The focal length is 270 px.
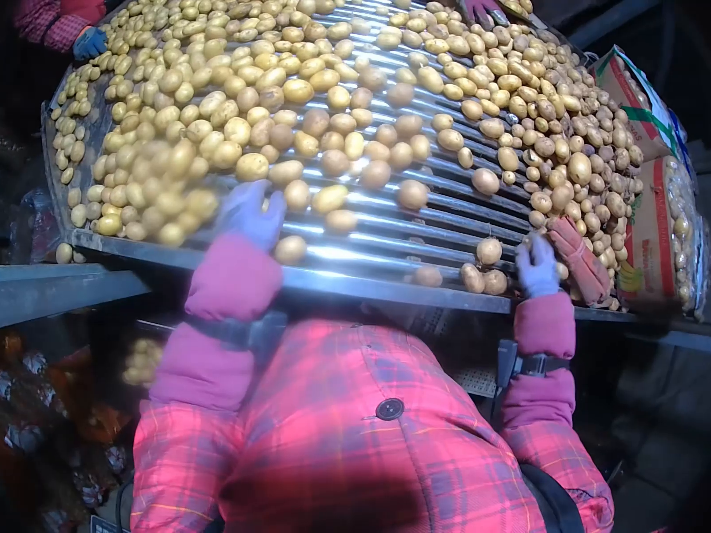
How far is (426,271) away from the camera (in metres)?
0.399

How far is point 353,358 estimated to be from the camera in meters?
0.240

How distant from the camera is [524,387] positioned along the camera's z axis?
0.293 m

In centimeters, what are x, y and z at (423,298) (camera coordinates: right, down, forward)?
(9.5, 4.5, 37.7)

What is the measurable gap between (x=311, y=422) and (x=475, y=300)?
306 mm

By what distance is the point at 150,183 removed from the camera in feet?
1.050

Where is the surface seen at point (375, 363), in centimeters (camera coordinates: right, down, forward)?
(1.7, 8.2, 22.3)

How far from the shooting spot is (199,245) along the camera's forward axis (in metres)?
0.357

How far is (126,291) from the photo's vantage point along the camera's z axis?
0.342m

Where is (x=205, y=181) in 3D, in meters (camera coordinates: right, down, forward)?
(-0.233, -0.133, 0.366)

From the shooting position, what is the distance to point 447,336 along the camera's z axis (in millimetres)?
1028

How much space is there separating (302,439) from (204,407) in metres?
0.122

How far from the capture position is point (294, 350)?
35.1cm

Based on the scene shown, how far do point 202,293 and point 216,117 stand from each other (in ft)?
0.962

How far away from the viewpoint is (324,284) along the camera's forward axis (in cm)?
36.1
